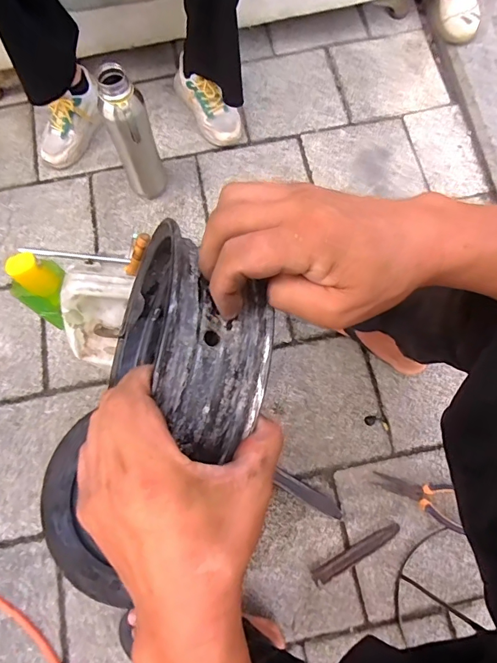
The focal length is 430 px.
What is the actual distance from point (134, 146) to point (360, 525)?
806 mm

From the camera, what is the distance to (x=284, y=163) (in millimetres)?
992

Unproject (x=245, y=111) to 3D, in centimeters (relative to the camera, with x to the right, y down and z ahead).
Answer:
(-0.7, -52.8, 102.9)

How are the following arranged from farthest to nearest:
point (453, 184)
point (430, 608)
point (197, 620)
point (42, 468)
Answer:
1. point (453, 184)
2. point (42, 468)
3. point (430, 608)
4. point (197, 620)

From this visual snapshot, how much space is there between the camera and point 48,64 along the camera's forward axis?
821mm

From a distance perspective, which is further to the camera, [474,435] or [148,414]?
[474,435]

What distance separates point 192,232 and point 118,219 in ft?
0.540

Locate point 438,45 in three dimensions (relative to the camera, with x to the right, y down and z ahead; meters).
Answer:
(0.465, -0.697, 1.043)

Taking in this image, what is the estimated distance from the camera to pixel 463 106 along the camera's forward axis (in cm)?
98.4

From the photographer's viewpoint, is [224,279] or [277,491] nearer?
[224,279]

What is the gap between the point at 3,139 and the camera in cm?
99.8

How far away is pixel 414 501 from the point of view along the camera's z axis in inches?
30.04

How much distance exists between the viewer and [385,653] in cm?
39.7

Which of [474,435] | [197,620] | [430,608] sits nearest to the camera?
[197,620]

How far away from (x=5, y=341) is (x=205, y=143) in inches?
24.26

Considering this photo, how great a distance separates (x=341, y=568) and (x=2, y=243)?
36.78 inches

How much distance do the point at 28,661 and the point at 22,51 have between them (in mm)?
1050

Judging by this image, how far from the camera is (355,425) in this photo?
80.9cm

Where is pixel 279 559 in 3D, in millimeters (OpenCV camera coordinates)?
(53, 396, 742)

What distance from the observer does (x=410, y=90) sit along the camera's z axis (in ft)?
3.352

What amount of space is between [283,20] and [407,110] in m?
0.370

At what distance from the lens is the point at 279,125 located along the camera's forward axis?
1.018m

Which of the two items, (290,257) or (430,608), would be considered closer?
(290,257)
